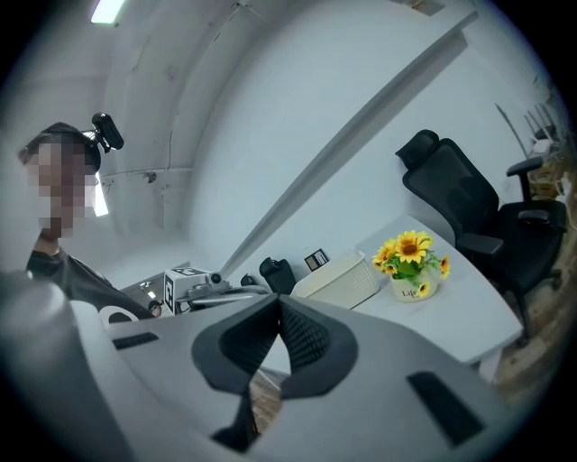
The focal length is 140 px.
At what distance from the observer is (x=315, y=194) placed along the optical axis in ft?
3.597

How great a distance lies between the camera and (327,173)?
3.280ft

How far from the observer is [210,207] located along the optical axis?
1.746 metres

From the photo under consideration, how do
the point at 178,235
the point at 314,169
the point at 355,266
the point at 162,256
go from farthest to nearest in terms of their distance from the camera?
1. the point at 178,235
2. the point at 162,256
3. the point at 314,169
4. the point at 355,266

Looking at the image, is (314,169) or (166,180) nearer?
(314,169)

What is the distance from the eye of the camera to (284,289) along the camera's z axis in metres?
1.331

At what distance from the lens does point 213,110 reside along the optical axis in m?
1.287

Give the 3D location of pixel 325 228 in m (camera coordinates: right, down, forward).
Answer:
(0.334, -0.003, 1.137)

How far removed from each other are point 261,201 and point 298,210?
360 mm

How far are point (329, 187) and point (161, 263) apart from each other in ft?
9.900

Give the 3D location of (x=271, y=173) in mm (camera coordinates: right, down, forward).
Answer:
(-118, -469, 1106)

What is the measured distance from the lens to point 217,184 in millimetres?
1537

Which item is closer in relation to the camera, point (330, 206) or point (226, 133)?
point (330, 206)

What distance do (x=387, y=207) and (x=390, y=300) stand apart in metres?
0.760

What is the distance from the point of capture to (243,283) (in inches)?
70.77

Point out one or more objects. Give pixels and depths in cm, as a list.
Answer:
- sunflowers (411,258): 21.9 cm

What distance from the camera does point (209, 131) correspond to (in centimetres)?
140.3

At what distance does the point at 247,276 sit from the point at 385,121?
214.6 cm
